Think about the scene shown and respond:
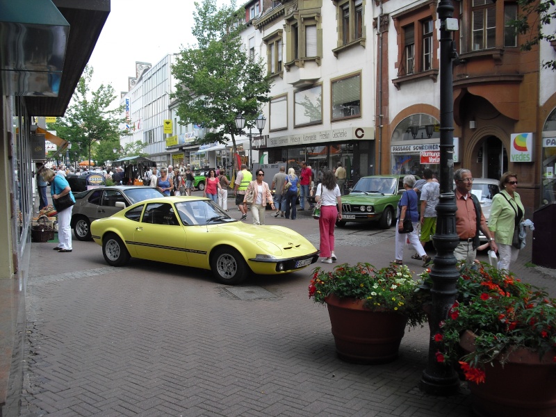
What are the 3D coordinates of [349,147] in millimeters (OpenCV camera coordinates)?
(3534, -3017, 26516)

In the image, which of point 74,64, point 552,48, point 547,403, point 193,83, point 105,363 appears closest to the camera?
point 547,403

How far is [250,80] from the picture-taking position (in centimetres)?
3189

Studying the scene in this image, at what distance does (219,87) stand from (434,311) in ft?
91.3

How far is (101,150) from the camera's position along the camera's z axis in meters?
72.2

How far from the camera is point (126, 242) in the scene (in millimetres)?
10211

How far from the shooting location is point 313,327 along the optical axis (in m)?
6.47

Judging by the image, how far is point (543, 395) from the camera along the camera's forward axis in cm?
349

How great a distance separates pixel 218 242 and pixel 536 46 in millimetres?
13507

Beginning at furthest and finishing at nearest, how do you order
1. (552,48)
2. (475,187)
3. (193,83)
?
(193,83) > (552,48) > (475,187)

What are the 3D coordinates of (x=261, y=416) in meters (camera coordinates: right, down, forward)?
(-0.12, 1.59, 4.07)

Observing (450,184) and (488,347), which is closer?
(488,347)

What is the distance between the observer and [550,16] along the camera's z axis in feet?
37.3

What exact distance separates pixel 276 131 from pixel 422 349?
28725mm

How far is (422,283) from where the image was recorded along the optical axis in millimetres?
4758

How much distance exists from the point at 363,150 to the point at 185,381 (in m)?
21.9

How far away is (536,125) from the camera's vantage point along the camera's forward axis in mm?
17172

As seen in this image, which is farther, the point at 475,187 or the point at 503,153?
the point at 503,153

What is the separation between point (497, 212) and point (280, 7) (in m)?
26.7

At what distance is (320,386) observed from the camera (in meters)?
4.64

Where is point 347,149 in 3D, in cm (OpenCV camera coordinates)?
(348, -296, 2661)

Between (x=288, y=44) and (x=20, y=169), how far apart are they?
70.8 feet

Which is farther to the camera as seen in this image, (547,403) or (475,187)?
(475,187)
